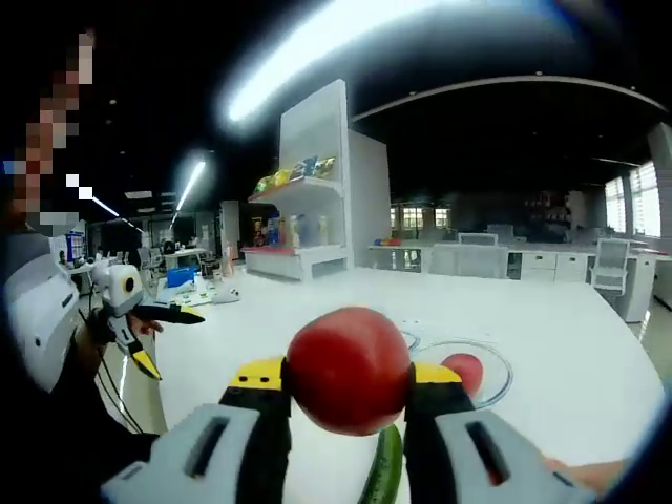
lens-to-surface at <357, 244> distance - 322 cm
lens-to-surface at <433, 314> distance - 61 cm
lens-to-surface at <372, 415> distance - 7 cm
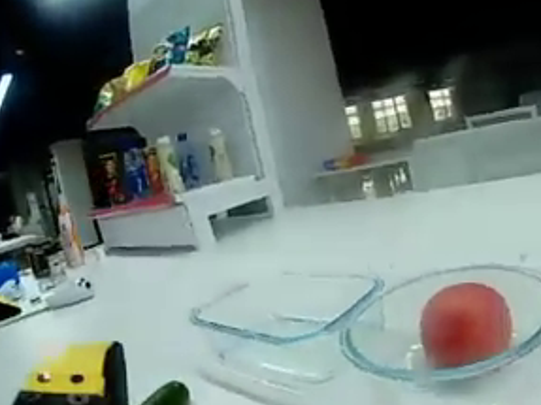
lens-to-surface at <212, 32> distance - 132 cm
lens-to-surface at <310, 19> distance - 370 cm
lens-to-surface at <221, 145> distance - 136 cm
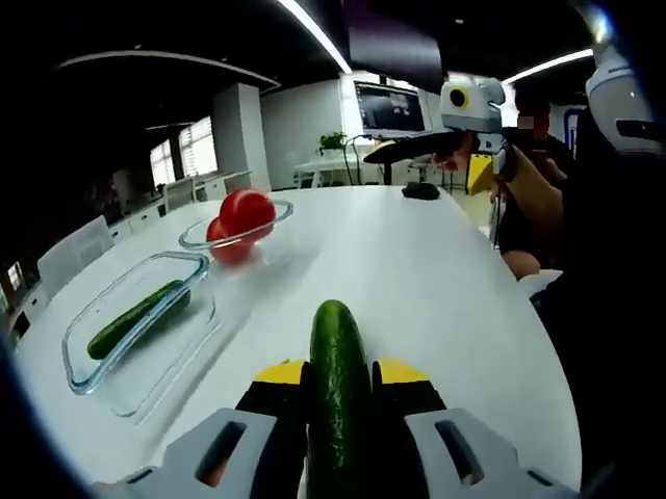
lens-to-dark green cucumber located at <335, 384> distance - 8 cm
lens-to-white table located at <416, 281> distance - 22 cm
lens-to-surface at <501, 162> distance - 17 cm
